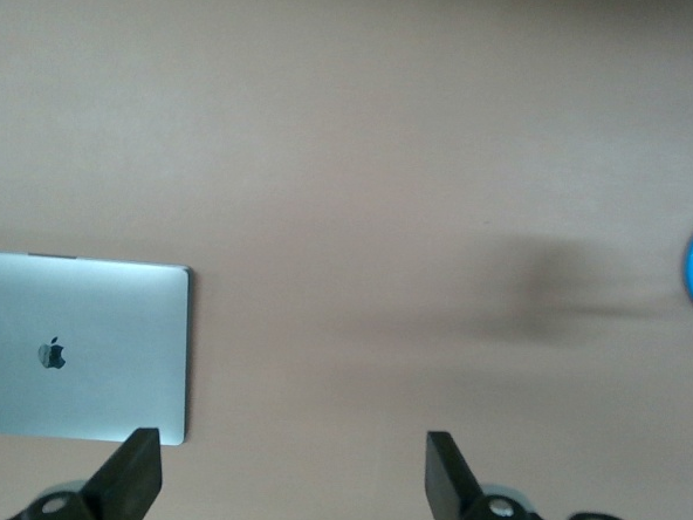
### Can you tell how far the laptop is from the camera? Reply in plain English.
The depth is 50.9 cm.

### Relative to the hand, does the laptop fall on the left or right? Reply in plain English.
Left, I think.

